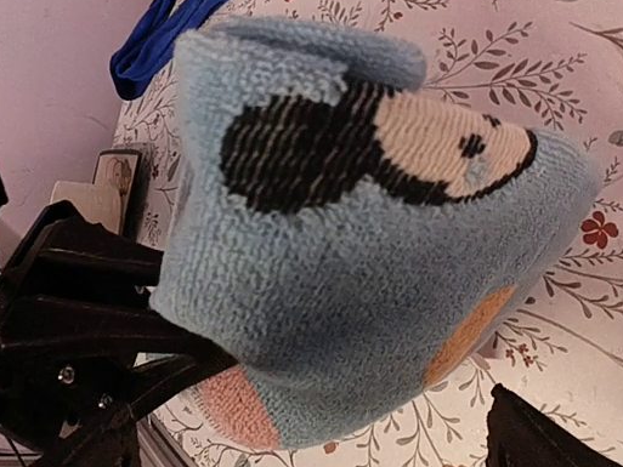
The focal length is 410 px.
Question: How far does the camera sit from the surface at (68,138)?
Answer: about 62.2 centimetres

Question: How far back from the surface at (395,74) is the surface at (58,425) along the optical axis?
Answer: about 6.0 centimetres

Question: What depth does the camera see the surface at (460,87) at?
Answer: about 18.2 centimetres

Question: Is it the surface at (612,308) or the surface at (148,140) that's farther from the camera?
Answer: the surface at (148,140)

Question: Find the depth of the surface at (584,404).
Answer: about 12.4 centimetres

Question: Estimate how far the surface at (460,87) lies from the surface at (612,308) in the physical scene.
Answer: about 12.1 centimetres

